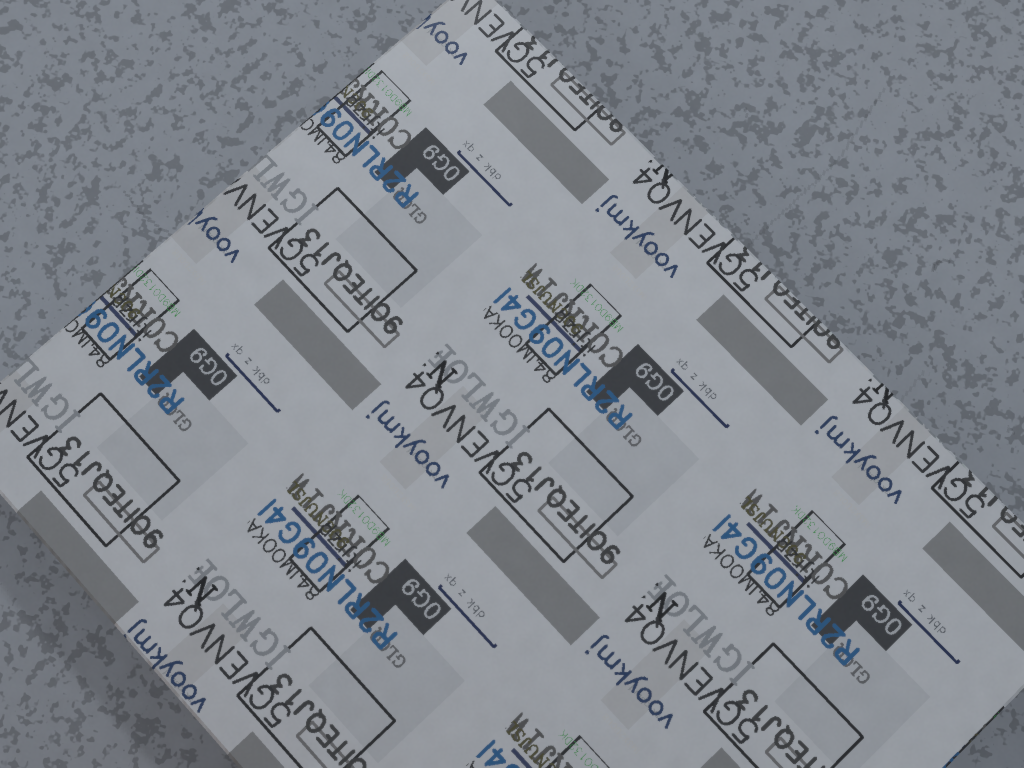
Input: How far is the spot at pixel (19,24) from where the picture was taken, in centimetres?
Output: Around 41.2 cm.
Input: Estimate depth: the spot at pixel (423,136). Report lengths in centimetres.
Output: Around 37.5 cm.
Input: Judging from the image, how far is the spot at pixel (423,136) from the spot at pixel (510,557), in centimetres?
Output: Around 10.6 cm.
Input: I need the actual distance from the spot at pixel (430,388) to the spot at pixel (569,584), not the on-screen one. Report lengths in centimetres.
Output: Around 5.7 cm.
